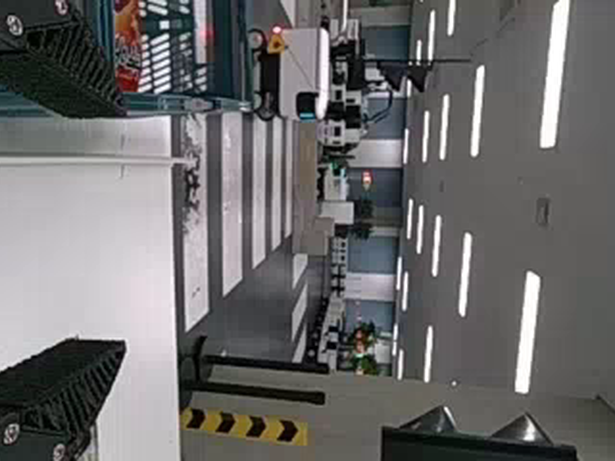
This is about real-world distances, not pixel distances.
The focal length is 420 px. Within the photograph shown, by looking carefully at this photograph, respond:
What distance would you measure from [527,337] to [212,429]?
3.080 m

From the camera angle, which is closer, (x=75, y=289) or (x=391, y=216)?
(x=75, y=289)

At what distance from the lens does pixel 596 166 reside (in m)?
3.108

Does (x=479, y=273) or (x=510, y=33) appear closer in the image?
(x=510, y=33)

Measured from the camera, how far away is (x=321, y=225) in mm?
7890

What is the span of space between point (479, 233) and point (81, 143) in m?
6.023

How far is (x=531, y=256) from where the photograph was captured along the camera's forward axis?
4110 mm

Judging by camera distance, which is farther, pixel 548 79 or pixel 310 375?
pixel 548 79

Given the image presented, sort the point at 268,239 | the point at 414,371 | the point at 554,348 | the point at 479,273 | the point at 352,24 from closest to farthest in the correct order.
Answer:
the point at 554,348, the point at 268,239, the point at 479,273, the point at 352,24, the point at 414,371

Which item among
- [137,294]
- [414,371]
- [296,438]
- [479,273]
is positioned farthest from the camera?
[414,371]

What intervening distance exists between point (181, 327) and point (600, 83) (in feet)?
11.006

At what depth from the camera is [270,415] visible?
258.8 centimetres

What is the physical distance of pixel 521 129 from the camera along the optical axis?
14.841 ft

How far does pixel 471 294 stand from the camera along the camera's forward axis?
6.061 meters

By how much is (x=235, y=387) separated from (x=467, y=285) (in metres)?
4.675

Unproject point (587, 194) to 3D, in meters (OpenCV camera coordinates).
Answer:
(2.059, -0.264, 3.218)

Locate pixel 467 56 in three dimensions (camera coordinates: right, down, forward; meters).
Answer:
(2.560, -2.800, 6.848)

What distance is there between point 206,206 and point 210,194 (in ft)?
0.327

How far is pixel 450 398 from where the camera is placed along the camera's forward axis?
9.369 ft

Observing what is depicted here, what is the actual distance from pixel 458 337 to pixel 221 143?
5130mm

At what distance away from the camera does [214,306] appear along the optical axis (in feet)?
10.250

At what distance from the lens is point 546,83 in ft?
12.699

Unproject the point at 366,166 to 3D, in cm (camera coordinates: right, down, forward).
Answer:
(169.9, -190.6, 1246.3)
